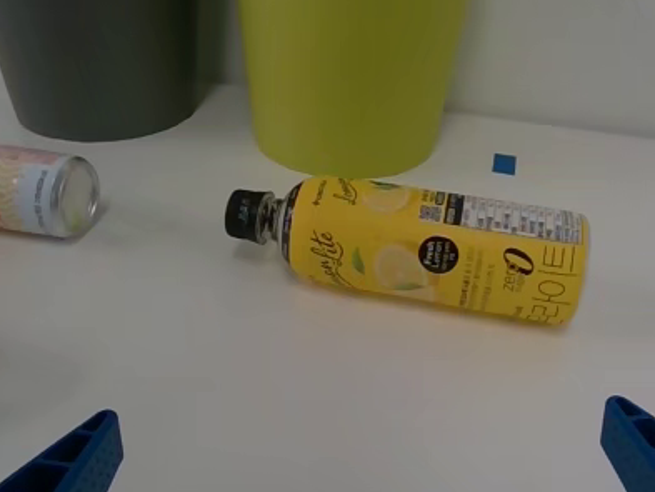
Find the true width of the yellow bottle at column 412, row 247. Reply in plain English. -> Something like 2.5 inches.
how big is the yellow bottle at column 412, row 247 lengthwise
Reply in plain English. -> About 8.0 inches, I think.
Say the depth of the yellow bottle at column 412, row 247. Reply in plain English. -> Looks like 13.8 inches.
